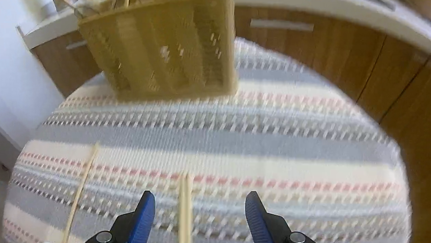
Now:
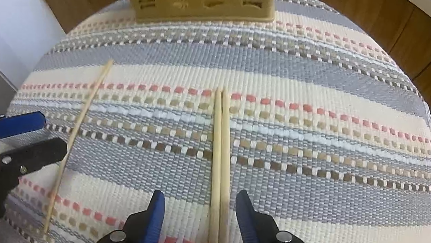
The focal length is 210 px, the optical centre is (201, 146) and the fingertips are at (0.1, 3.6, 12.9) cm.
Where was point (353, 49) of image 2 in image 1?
[312, 110]
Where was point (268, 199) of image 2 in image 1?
out of view
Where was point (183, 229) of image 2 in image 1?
out of view
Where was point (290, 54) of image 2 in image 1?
[248, 130]
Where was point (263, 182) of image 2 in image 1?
out of view
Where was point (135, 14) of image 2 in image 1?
[116, 93]
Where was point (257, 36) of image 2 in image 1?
[219, 114]
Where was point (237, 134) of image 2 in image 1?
[198, 212]
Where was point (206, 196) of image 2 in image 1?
out of view
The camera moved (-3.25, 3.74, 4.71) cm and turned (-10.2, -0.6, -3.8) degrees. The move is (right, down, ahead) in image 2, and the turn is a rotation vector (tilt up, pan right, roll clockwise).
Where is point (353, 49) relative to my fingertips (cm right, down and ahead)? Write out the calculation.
Same point in image 1: (312, 110)
Lens distortion: too large to triangulate
Estimated depth ≈ 18.9 cm
Right of the camera ≈ 18.8 cm
Down from the camera ≈ -12.1 cm
From the fingertips = (right, down, depth) − fingertips = (18.8, -12.1, 18.9) − (0.1, 3.6, 12.9) = (18.7, -15.7, 6.0) cm
If I closed now, would that point be between the fingertips? no
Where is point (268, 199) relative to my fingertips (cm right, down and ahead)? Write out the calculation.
Same point in image 1: out of view, so can't triangulate
Estimated depth ≈ 14.3 cm
Right of the camera ≈ 4.8 cm
Down from the camera ≈ 3.8 cm
From the fingertips = (right, down, depth) − fingertips = (4.8, 3.8, 14.3) − (0.1, 3.6, 12.9) = (4.7, 0.2, 1.4) cm
If I closed now, would that point be between the fingertips? maybe
